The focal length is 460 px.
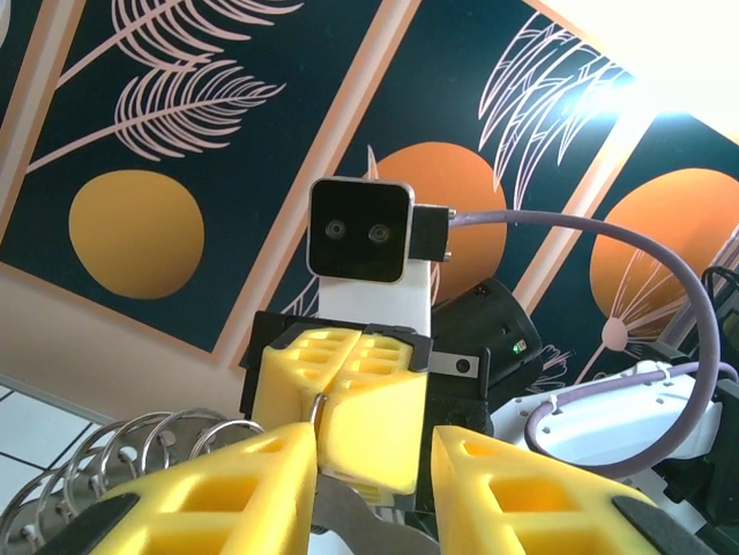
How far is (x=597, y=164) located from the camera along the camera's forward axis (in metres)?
0.630

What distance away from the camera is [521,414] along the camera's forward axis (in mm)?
320

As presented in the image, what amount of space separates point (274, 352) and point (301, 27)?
541mm

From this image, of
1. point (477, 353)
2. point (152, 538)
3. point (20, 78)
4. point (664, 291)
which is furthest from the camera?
point (664, 291)

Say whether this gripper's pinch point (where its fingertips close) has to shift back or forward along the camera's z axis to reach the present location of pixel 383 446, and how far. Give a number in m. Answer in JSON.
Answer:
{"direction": "forward", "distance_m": 0.023}

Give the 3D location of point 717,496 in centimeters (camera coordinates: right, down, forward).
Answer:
(26.2, 16.2, 33.9)

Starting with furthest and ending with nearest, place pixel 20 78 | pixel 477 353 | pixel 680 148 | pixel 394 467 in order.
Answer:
pixel 680 148 → pixel 20 78 → pixel 477 353 → pixel 394 467

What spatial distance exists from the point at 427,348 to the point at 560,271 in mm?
580

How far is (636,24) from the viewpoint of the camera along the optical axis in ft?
1.917

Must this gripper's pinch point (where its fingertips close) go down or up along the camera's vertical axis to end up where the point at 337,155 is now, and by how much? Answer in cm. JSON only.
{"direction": "up", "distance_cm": 19.8}

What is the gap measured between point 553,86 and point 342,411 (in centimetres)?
62.0

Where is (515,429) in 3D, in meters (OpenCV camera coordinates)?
(0.101, 0.102, 0.311)

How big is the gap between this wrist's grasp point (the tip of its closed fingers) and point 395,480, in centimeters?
3.1

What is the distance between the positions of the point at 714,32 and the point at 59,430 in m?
0.968

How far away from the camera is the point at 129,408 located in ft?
2.154

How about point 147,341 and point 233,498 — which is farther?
point 147,341

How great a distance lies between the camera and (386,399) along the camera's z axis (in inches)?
4.64

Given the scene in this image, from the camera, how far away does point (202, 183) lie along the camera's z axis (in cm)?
60.1

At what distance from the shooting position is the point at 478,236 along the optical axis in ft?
2.119

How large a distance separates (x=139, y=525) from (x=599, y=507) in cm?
6.1

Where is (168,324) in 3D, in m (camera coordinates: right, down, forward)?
(-0.284, 0.063, 0.648)

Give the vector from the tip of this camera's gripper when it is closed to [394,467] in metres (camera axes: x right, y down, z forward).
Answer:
(0.006, 0.014, 0.024)

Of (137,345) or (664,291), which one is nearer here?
(137,345)

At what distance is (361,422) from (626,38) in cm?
68.0

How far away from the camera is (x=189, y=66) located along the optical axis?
56.3 cm

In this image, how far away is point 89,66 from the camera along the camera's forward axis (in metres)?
0.555

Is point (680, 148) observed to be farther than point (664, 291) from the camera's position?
No
